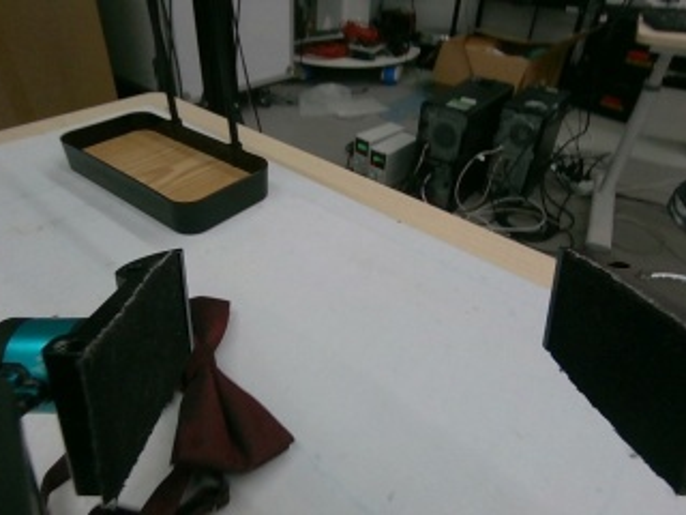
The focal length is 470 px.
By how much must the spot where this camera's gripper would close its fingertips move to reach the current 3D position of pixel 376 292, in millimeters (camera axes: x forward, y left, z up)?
(207, -19, -18)

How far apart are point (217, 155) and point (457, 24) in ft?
10.10

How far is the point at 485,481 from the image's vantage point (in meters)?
0.22

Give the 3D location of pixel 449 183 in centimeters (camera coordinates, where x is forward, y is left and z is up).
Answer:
(160.1, -35.7, 25.1)

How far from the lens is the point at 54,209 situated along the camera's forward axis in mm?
383

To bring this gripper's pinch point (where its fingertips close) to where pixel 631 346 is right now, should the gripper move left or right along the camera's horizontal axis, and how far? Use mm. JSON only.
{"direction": "right", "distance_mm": 45}

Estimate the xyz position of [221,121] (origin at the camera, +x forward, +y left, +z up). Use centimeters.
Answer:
(58.3, 15.4, 17.3)

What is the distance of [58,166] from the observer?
0.44m

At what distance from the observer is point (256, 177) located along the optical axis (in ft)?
1.26

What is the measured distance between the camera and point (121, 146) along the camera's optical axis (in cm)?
46.3

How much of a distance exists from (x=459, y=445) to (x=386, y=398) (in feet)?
0.14

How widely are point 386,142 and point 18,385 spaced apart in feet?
5.77

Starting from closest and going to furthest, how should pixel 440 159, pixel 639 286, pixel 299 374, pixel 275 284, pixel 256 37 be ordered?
pixel 639 286
pixel 299 374
pixel 275 284
pixel 440 159
pixel 256 37

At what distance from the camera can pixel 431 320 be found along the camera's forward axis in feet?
0.99

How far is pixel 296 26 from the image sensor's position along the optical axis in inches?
110.08

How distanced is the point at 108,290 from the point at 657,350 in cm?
31.2

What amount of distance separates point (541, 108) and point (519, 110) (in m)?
0.08

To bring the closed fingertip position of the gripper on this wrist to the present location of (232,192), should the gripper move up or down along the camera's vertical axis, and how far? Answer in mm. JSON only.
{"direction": "up", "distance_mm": 59}

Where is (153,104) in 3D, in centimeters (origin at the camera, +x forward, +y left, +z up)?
(59.6, 24.9, 20.1)

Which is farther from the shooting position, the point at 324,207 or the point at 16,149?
the point at 16,149

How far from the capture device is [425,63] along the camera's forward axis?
10.403ft

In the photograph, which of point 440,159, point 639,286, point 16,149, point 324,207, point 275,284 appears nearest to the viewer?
point 639,286

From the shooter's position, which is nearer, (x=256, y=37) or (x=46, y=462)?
(x=46, y=462)

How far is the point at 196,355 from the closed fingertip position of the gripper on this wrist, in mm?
154

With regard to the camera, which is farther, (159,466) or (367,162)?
(367,162)

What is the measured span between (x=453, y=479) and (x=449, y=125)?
4.668 feet

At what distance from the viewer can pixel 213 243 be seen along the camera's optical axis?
35.6 centimetres
